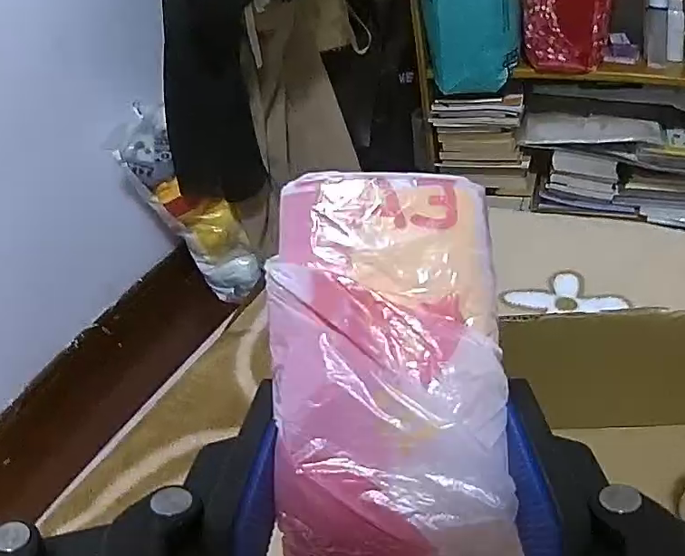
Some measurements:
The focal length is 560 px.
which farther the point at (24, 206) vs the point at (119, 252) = The point at (119, 252).
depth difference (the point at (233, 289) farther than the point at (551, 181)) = 17.9 cm.
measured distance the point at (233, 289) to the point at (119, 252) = 28.9 cm.
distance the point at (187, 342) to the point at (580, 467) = 135.2 cm.
